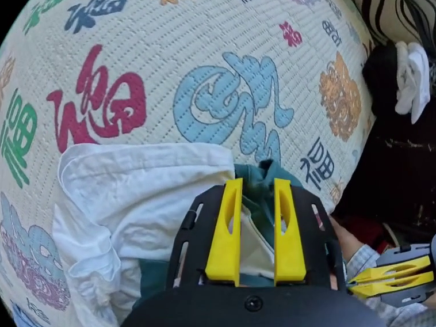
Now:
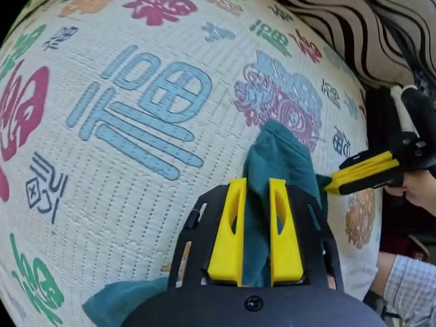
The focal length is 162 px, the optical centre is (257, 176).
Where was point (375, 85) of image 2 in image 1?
[383, 41]
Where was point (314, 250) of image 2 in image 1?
on the gripper
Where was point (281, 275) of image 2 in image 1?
on the gripper
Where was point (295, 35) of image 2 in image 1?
out of view
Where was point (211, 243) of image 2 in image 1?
on the gripper
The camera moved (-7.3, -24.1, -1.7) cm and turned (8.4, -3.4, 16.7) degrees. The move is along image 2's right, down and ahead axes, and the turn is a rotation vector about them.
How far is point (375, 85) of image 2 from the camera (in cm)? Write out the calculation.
Match in image 1: (383, 41)
Lens distortion: too large to triangulate
Depth by eye ≈ 42.9 cm
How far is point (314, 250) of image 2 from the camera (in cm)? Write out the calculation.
Match in image 1: it moves with the camera, so can't triangulate
Depth by eye ≈ 6.9 cm
